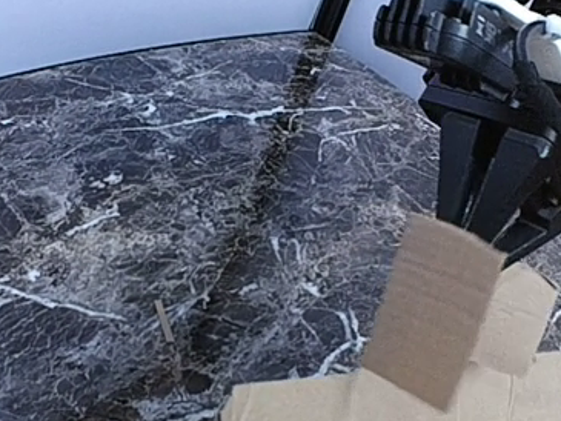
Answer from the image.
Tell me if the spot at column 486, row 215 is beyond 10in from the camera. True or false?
False.

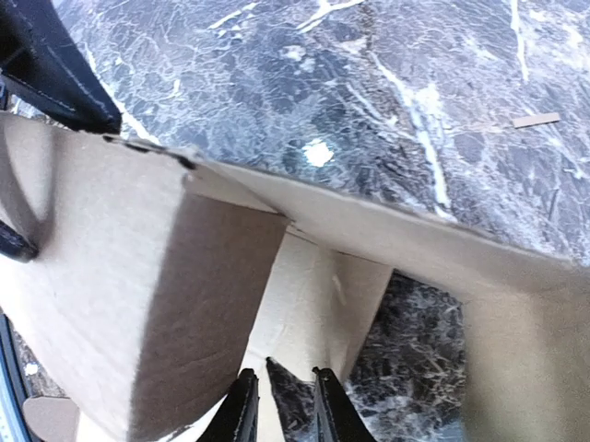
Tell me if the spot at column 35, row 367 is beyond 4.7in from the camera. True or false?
True.

